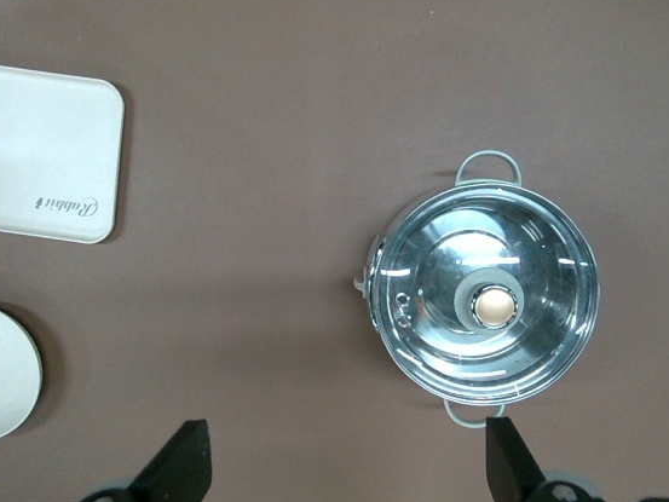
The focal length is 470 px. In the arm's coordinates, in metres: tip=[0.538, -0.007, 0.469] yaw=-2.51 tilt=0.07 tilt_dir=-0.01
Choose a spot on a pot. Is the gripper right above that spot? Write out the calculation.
Pot: at (479, 287)
Spot straight below the gripper: (385, 284)
Error right in the image ≈ 0.097 m
Error up in the image ≈ 0.004 m
Image right, in the arm's axes = (cos(yaw), sin(yaw)) = (cos(-2.51), sin(-2.51)) = (-0.807, -0.590)
Image up, in the arm's axes = (-sin(yaw), cos(yaw)) = (0.590, -0.807)
Move = error right * image right + error up * image up = 0.097 * (-0.807, -0.590) + 0.004 * (0.590, -0.807) = (-0.076, -0.060) m
Goal = tip + move = (0.538, -0.007) + (-0.076, -0.060) = (0.462, -0.067) m
Length of the move = sqrt((-0.076)^2 + (-0.060)^2) = 0.097 m
Lined up (within 0.02 m)? 0.097 >= 0.02, so no
